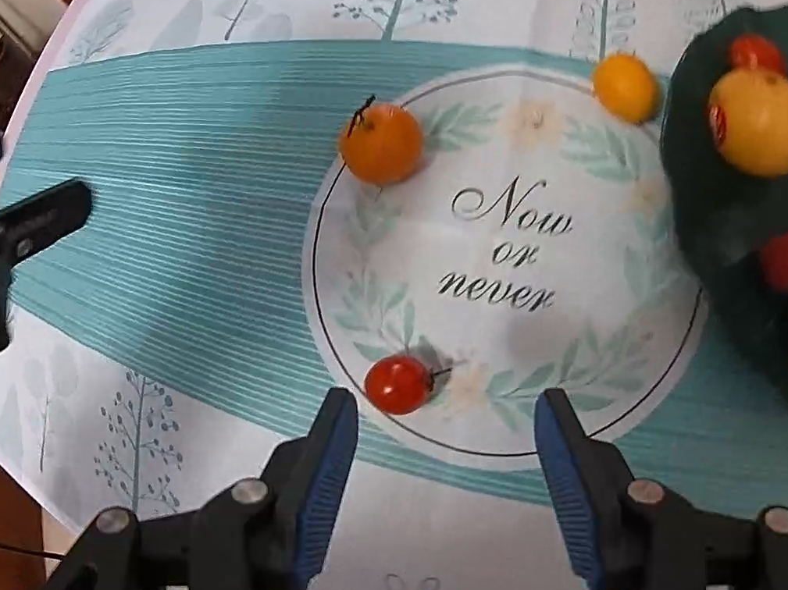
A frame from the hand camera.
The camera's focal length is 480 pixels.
To drag a cursor across this photo from the small yellow-orange fruit at (625, 86) to the yellow apple, which way would you move the mouse, left or right?
right
To move the small yellow-orange fruit at (625, 86) toward the frame edge it is already nearest, should the wrist yaw right or left?
left
Would turning the camera right reduce the error in centring the yellow apple?
yes
